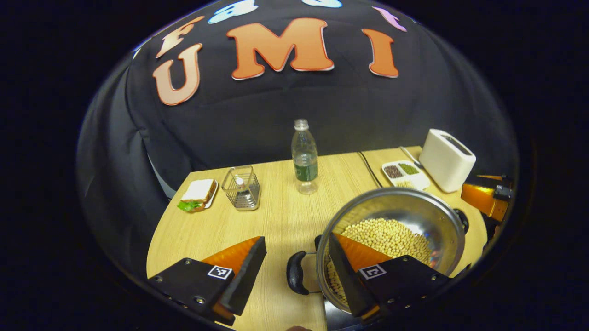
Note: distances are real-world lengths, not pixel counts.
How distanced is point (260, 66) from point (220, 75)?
0.475 ft

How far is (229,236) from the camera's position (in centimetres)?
26.0

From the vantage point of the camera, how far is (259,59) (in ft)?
1.045

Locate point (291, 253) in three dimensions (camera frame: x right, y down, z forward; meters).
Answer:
(-0.004, 0.175, 0.225)

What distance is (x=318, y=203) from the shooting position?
32.6cm

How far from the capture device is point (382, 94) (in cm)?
39.0

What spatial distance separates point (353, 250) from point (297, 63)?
49.0cm

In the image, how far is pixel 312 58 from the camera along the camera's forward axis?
31.9 cm

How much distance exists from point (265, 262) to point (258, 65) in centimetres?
56.2

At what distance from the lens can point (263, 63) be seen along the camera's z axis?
1.083ft

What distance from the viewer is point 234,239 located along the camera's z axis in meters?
0.253

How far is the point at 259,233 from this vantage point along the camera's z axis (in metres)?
0.269

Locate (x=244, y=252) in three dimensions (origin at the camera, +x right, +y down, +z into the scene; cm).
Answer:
(-3.9, 7.5, 9.3)

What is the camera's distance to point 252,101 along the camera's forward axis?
1.439 ft

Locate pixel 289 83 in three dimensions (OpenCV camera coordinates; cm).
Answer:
(-1.4, -30.1, 39.2)
